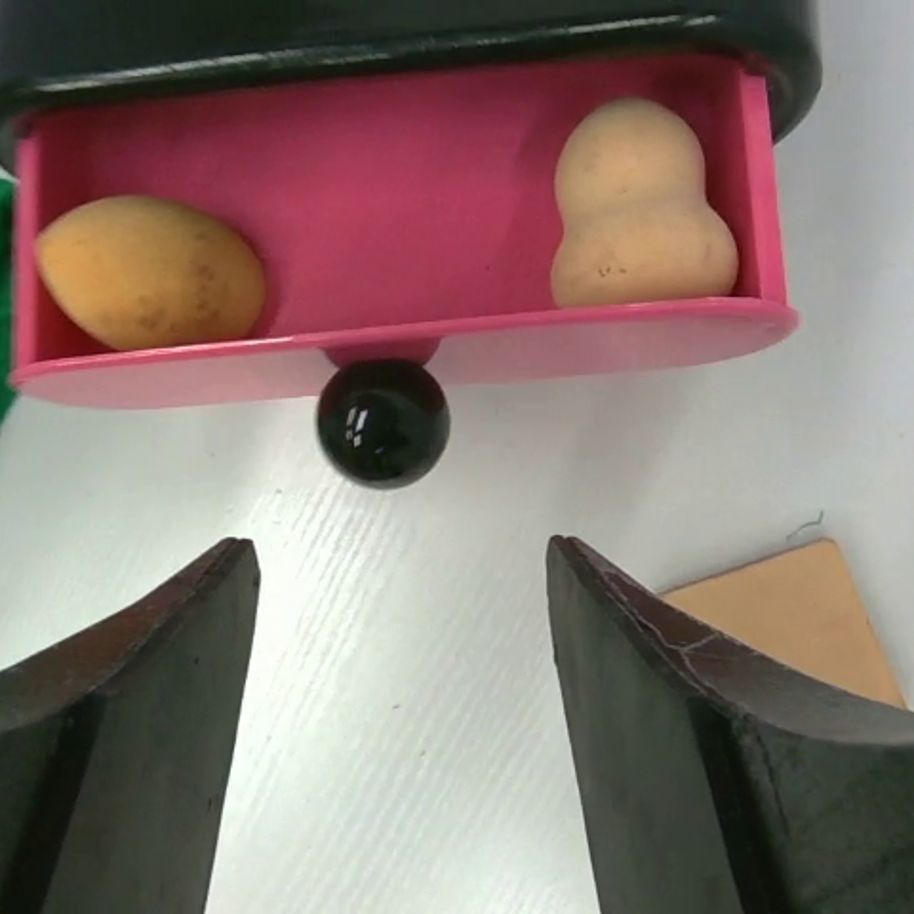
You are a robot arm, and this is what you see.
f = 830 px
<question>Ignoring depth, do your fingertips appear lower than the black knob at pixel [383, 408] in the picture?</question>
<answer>Yes.</answer>
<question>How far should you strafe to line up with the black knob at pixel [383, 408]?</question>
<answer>The TCP must translate sideways to align with the black knob at pixel [383, 408], by 0.3 cm left.</answer>
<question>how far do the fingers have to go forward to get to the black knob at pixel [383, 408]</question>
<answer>Only counting the approach direction, the black knob at pixel [383, 408] is forward of the fingertip plane by 3.3 cm.</answer>
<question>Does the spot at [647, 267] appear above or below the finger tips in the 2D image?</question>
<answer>The spot at [647, 267] appears above the finger tips in the 2D image.</answer>
